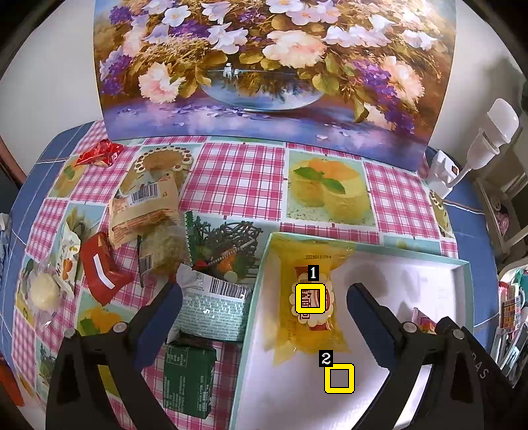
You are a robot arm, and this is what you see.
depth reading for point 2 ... 0.146 m.
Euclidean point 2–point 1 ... 0.102 m.
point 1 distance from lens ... 0.140 m.
